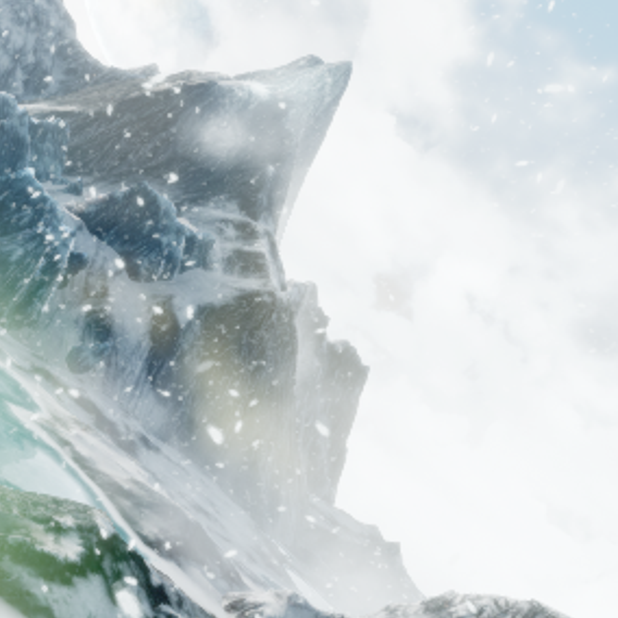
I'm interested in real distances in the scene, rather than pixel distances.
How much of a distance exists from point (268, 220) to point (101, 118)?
1445cm

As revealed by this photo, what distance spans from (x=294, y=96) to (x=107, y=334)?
127ft

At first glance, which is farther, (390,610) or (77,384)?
(77,384)

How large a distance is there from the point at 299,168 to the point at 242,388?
3232cm

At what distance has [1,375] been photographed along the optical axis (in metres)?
19.1

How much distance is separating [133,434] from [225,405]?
32.9 ft

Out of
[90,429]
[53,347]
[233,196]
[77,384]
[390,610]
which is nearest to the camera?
[390,610]

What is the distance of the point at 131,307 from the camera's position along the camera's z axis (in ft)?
112

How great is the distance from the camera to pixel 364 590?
40.7m

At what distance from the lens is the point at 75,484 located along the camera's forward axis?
14.8m

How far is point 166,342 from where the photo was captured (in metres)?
34.3

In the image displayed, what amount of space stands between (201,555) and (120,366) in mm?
16923

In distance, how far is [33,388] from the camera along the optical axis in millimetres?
20611

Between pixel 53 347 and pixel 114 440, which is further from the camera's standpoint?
pixel 53 347

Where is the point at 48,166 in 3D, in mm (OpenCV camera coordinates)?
(-17726, -9631, 46397)

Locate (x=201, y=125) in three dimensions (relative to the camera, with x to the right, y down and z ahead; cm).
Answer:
(-883, -1408, 5624)

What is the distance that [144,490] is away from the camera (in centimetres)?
1672

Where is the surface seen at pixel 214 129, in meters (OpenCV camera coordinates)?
(-7.91, -13.88, 57.02)

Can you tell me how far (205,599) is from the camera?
13.8 metres

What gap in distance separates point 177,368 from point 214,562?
19.0m

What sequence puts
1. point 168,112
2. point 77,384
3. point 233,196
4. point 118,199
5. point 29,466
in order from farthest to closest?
point 168,112
point 233,196
point 118,199
point 77,384
point 29,466

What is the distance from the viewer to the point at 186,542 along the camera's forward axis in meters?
15.4

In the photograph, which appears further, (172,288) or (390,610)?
(172,288)
